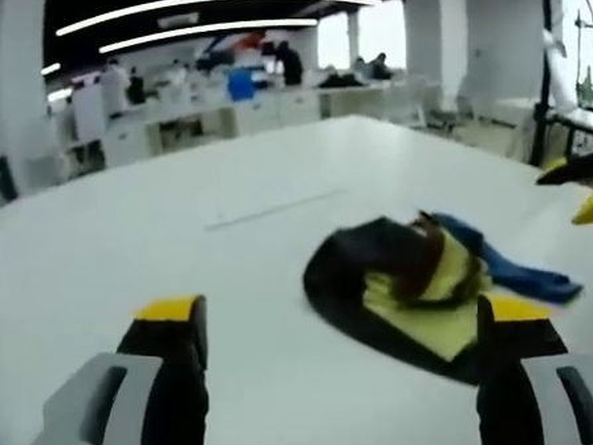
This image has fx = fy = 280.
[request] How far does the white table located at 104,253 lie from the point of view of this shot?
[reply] About 16.4 inches
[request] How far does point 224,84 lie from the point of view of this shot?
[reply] About 84.8 inches
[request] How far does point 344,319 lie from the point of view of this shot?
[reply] About 10.8 inches
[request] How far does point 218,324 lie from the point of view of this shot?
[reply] About 11.3 inches
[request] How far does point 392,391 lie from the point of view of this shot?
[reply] About 7.8 inches
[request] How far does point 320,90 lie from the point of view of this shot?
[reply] About 93.6 inches
